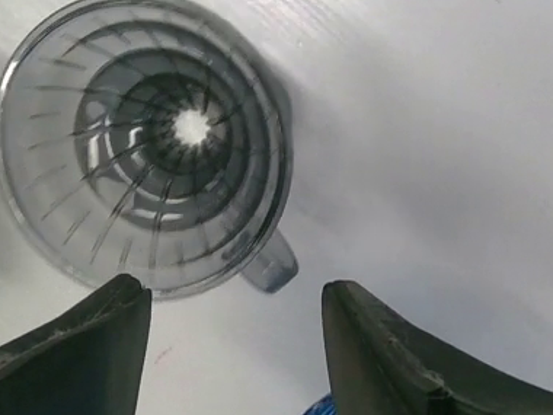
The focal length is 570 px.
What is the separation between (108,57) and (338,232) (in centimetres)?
13.4

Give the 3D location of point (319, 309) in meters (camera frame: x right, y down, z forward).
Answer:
(0.021, 0.051, 0.289)

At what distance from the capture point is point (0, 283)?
0.299m

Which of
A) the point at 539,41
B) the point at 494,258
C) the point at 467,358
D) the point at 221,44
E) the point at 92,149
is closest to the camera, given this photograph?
the point at 467,358

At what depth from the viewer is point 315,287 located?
0.286 metres

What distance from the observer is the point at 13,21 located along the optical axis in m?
0.262

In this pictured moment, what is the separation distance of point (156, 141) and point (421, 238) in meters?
0.132

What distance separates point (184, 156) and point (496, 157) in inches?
5.57

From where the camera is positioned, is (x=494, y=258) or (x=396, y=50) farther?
(x=494, y=258)

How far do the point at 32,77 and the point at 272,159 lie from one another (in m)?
0.088

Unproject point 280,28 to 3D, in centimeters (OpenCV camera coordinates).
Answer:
(0.1, -8.0, 25.5)

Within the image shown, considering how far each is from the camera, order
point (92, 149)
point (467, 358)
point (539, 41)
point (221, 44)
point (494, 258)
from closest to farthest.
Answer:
point (467, 358) → point (221, 44) → point (92, 149) → point (539, 41) → point (494, 258)

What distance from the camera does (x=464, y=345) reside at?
287 millimetres

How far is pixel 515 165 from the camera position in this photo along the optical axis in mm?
263

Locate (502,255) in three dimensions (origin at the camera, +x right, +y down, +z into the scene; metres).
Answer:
(0.106, 0.023, 0.274)

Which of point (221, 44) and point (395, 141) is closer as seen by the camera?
point (221, 44)

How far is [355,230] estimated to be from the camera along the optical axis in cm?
27.6

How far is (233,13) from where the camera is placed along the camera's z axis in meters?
0.255

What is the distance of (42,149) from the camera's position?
205 mm

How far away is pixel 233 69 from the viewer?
0.622 ft

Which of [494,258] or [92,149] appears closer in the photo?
[92,149]

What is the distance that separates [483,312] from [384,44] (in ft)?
0.448

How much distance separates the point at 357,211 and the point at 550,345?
11.6 cm
